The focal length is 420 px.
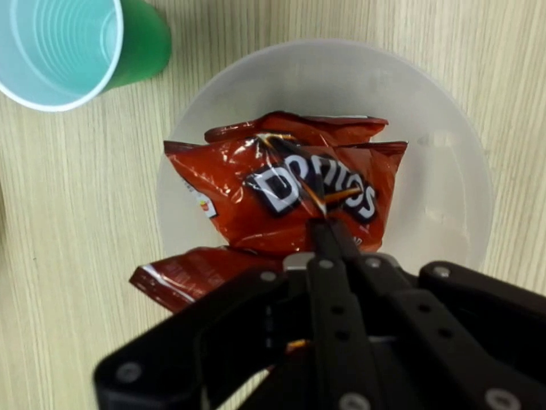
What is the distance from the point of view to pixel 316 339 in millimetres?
90

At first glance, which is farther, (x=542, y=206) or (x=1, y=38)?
(x=542, y=206)

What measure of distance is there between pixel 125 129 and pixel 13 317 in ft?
0.782

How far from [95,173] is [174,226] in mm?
99

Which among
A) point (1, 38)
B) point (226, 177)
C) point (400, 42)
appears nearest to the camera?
point (226, 177)

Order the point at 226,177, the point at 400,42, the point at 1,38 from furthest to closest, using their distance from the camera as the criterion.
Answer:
1. the point at 400,42
2. the point at 1,38
3. the point at 226,177

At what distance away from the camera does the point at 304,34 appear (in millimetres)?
310

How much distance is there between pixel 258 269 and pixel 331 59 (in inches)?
8.66

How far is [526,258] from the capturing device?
0.331m

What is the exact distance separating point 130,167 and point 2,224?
5.91 inches

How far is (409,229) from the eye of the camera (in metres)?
0.335

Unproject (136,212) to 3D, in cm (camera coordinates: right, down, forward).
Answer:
(-12.1, 0.6, 36.4)

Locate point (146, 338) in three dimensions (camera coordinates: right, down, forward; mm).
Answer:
(-29, 31, 94)

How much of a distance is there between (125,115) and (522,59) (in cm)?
29.9

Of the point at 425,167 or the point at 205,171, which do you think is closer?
the point at 205,171

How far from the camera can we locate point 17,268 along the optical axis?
39.9 cm

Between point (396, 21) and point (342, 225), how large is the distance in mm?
205

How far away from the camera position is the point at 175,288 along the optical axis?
16.5 cm

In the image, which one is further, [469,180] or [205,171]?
[469,180]

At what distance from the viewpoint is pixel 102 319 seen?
1.313ft

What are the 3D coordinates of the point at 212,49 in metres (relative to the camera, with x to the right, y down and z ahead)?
(-0.047, -0.120, 0.321)

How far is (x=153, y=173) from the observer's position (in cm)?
35.2

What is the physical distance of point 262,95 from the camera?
0.311m
